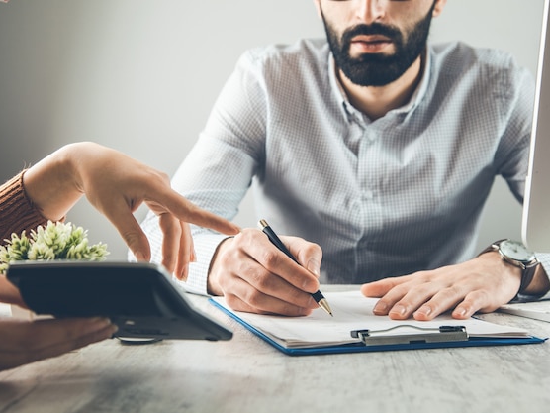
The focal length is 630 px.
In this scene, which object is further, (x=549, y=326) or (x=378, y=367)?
(x=549, y=326)

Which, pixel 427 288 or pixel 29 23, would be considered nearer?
pixel 427 288

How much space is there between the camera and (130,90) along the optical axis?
7.01ft

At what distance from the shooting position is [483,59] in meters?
1.75

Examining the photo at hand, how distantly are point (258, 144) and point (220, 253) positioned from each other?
0.58 meters

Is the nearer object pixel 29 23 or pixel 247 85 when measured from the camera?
pixel 247 85

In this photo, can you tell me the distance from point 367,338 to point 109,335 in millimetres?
292

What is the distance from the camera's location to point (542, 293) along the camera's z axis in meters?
1.13

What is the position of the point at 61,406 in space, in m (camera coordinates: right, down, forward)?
(-0.17, 0.16, 0.51)

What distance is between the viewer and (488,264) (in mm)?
1116

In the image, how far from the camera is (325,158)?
168 cm

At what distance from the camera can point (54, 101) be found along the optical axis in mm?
2136

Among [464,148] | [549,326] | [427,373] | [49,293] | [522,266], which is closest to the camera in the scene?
[49,293]

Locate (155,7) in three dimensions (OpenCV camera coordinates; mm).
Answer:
(-402, -670, 2121)

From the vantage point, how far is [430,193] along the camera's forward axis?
1.64 meters

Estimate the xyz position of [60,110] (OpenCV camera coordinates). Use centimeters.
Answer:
(-73, -33, 214)

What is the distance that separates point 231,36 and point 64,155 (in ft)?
4.48

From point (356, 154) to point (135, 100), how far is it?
87cm

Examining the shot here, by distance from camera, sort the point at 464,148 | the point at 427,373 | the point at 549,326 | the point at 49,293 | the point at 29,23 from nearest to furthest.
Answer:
1. the point at 49,293
2. the point at 427,373
3. the point at 549,326
4. the point at 464,148
5. the point at 29,23

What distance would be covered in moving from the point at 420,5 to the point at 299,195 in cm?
60

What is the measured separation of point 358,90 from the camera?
1.73m

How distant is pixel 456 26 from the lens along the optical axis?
2114mm

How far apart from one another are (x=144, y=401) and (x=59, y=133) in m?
1.78
